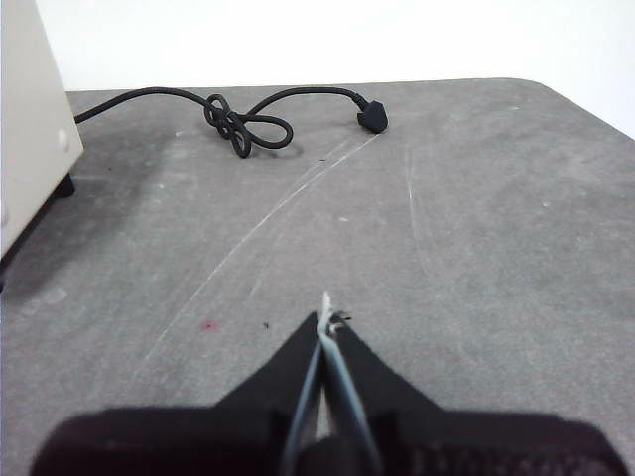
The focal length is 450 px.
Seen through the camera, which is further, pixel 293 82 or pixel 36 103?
pixel 293 82

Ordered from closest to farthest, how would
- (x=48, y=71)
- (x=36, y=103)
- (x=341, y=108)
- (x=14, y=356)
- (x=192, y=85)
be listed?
(x=14, y=356) < (x=36, y=103) < (x=48, y=71) < (x=341, y=108) < (x=192, y=85)

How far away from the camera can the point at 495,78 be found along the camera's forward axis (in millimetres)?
739

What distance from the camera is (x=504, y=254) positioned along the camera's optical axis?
34.4 centimetres

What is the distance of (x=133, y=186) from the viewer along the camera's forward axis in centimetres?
43.4

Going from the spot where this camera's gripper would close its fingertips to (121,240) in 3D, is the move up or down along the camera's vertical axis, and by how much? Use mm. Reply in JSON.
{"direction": "up", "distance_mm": 27}

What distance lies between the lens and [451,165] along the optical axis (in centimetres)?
47.4

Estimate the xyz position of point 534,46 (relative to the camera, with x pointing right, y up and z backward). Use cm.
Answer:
(33.0, 30.1, -71.0)

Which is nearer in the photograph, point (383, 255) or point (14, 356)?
point (14, 356)

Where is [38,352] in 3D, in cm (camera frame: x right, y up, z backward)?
(-16.9, -6.8, -26.4)

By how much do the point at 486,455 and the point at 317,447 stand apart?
0.077m

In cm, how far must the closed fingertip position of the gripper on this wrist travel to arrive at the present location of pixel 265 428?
7.0

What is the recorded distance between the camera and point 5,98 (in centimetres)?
30.3

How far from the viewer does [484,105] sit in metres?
0.627

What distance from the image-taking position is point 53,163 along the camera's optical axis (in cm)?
36.5

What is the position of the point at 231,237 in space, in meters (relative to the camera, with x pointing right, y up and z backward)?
(-0.076, -0.001, -0.364)

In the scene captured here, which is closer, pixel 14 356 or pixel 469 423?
pixel 469 423

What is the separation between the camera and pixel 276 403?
7.9 cm

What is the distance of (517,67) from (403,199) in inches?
18.20

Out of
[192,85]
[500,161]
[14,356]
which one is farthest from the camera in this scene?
[192,85]

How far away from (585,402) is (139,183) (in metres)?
0.403

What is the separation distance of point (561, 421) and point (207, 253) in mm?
313

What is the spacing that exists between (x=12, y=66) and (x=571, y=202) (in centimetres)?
46.1

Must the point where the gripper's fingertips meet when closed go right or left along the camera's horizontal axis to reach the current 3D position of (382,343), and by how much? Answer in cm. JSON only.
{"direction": "right", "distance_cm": 3.4}

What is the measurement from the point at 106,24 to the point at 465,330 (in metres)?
0.654

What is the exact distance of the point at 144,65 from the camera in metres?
0.683

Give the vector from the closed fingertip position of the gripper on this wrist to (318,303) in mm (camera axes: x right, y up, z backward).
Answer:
(-5, -16, -177)
